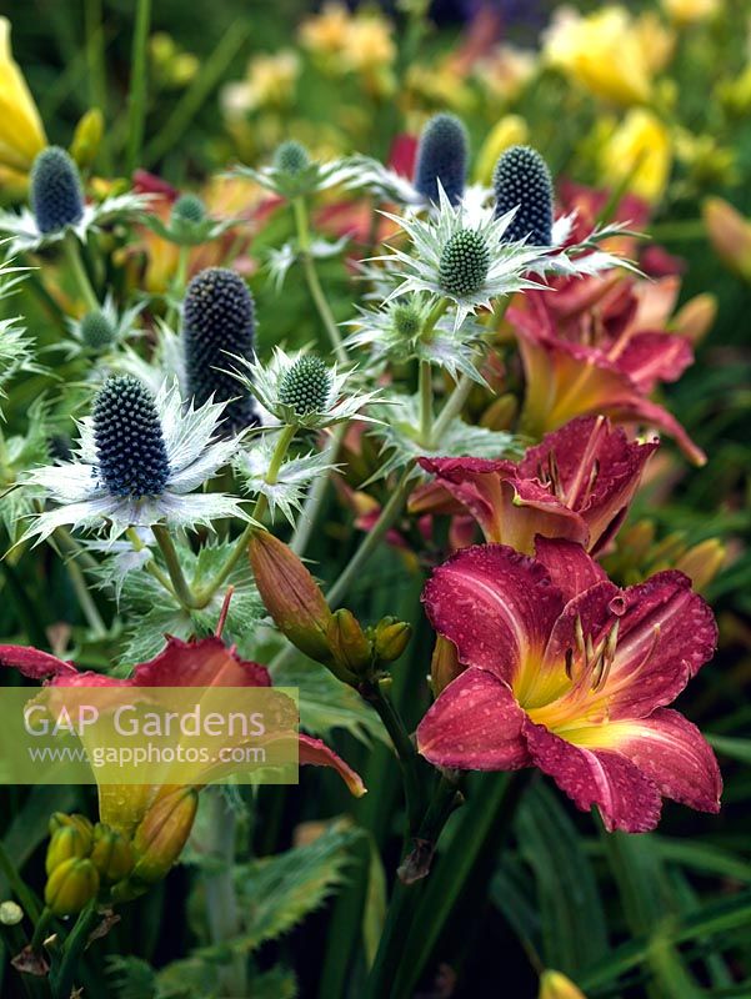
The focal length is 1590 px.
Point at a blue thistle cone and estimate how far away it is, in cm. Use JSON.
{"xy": [218, 341], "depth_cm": 59.1}
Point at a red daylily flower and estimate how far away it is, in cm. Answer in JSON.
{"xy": [572, 678], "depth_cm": 55.2}
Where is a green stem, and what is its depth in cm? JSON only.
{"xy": [253, 526], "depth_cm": 54.1}
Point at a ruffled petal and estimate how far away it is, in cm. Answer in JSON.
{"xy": [665, 756], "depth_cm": 53.1}
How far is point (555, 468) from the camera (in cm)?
59.7
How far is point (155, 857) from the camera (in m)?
0.510
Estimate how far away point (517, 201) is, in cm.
59.4
